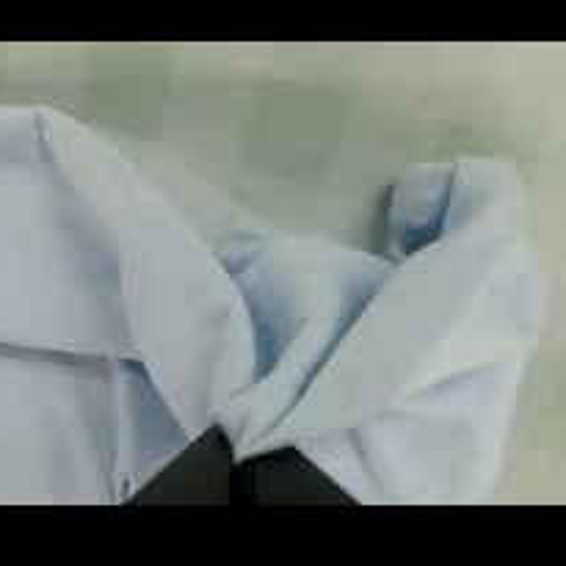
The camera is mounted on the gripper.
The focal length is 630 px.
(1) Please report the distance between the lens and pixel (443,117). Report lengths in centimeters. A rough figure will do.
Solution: 28 centimeters
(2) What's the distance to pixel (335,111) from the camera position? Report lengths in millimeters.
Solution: 280 millimeters
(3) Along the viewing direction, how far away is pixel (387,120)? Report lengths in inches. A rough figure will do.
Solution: 11 inches
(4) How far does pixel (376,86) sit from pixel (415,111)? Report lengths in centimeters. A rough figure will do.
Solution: 2 centimeters
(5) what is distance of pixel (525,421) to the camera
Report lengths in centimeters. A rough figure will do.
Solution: 29 centimeters
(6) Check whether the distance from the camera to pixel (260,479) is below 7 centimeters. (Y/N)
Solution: N
